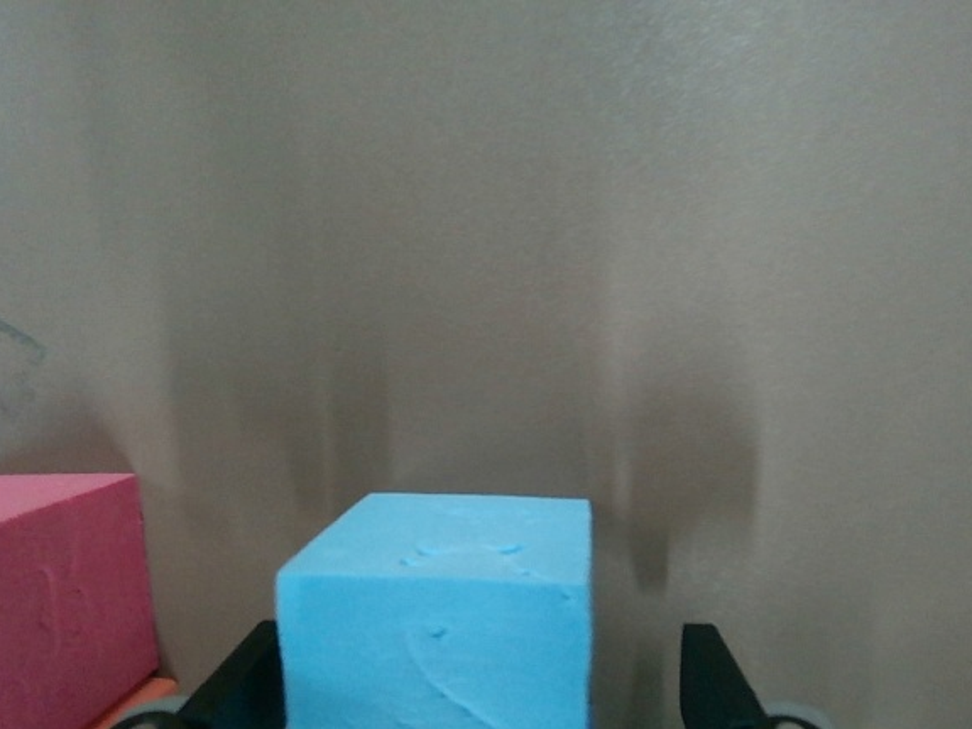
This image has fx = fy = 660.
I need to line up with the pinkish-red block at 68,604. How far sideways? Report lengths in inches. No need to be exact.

left 4

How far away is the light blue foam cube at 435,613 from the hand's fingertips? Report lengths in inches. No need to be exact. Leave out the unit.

2

